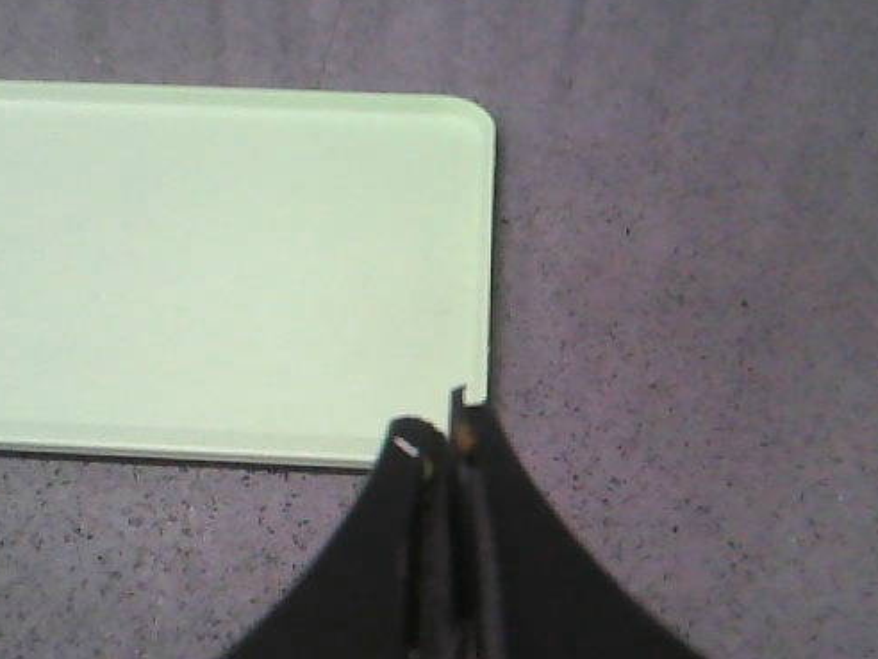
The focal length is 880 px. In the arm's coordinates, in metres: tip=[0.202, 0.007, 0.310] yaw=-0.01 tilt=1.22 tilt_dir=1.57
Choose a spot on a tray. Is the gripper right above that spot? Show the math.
Tray: at (141, 270)
Going straight down, the gripper lands: below the picture
Error right in the picture: about -0.153 m
Error up in the picture: about 0.249 m
Picture right, in the arm's axes = (cos(yaw), sin(yaw)) = (cos(-0.01), sin(-0.01)) = (1.000, -0.010)
Picture up, in the arm's axes = (-sin(yaw), cos(yaw)) = (0.010, 1.000)
Move = error right * picture right + error up * picture up = -0.153 * (1.000, -0.010) + 0.249 * (0.010, 1.000) = (-0.151, 0.251) m
Goal = tip + move = (0.202, 0.007) + (-0.151, 0.251) = (0.051, 0.258) m
Distance to move = sqrt((-0.151)^2 + 0.251^2) = 0.293 m
Lined up (within 0.02 m)? 0.293 >= 0.02, so no
